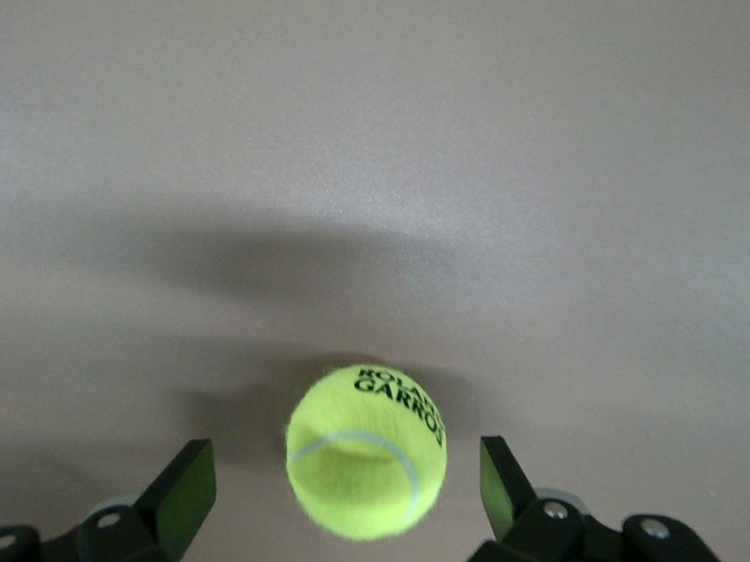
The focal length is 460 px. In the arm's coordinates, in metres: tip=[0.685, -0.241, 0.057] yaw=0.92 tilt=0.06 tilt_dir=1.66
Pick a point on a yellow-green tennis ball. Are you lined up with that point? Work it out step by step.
Yellow-green tennis ball: pixel (367, 450)
Spot straight below the gripper: (348, 445)
Offset right in the image ≈ 0.007 m
Offset up in the image ≈ -0.002 m
Image right, in the arm's axes = (cos(yaw), sin(yaw)) = (cos(0.92), sin(0.92)) = (0.606, 0.796)
Image up, in the arm's axes = (-sin(yaw), cos(yaw)) = (-0.796, 0.606)
Move = offset right × image right + offset up × image up = 0.007 × (0.606, 0.796) + (-0.002) × (-0.796, 0.606) = (0.006, 0.004) m
Goal = tip + move = (0.685, -0.241) + (0.006, 0.004) = (0.691, -0.237) m
Distance to move = √(0.006² + 0.004²) = 0.007 m
Lined up (within 0.02 m)? 0.007 < 0.02, so yes
